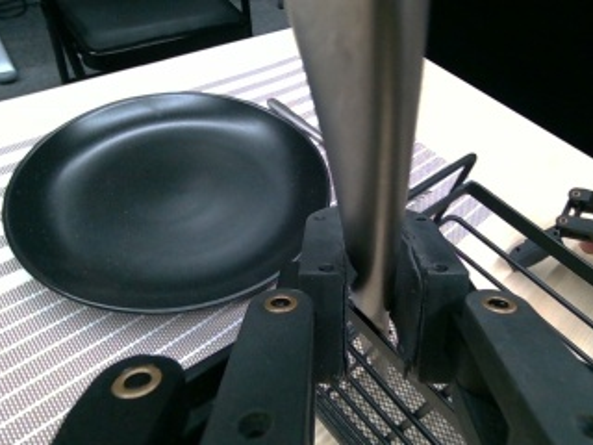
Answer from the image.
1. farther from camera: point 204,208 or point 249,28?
Point 249,28
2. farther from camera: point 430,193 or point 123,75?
Point 123,75
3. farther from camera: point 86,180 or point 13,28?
Point 13,28
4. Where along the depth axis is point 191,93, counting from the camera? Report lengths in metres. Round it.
0.35 meters
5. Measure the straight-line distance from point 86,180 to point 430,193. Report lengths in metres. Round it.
0.26 meters
